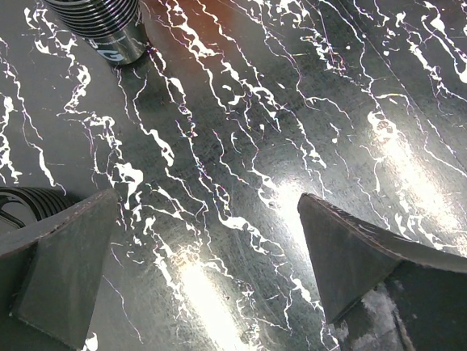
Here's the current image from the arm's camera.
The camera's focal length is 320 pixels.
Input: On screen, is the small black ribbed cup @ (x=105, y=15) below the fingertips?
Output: No.
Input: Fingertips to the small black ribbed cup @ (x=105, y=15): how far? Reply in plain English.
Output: The straight-line distance between the gripper tips and the small black ribbed cup @ (x=105, y=15) is 239 millimeters.
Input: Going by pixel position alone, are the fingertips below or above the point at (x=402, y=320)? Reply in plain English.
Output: In the camera image, the fingertips are above the point at (x=402, y=320).
